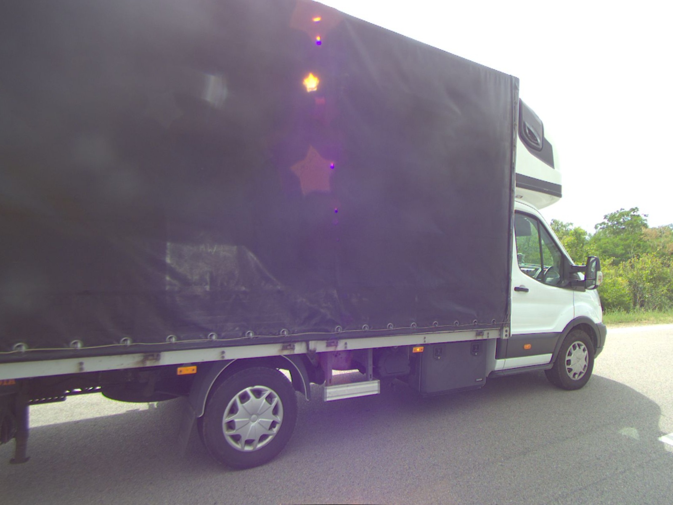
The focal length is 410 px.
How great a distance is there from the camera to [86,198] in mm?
2216

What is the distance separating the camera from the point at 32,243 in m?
2.08

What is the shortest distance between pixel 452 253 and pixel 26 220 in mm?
2915

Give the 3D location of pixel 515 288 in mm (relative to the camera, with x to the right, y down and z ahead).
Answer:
(1864, 362, 4291)

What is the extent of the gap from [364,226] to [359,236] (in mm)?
84

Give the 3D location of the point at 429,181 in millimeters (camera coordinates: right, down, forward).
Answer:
(776, -571, 3444)

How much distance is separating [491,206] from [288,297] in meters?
2.50

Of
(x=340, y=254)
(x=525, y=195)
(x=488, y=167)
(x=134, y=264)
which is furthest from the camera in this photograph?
(x=525, y=195)

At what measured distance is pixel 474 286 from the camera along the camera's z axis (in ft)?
12.3

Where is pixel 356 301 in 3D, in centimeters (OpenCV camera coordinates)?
(15, 35, 304)

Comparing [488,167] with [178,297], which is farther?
[488,167]

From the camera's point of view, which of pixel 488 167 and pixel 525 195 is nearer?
pixel 488 167

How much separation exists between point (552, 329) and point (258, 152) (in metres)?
3.83

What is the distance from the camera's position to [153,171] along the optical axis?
7.82ft

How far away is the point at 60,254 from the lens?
2.19 metres

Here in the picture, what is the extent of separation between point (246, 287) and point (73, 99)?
1370mm

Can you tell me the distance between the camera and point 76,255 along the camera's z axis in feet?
7.19

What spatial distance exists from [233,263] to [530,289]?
3316mm

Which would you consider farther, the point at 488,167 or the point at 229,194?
the point at 488,167

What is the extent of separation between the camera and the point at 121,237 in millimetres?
2303

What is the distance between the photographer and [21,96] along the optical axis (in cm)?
208

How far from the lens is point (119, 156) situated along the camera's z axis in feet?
7.62

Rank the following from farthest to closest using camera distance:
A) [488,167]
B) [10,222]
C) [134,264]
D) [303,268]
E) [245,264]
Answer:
[488,167], [303,268], [245,264], [134,264], [10,222]
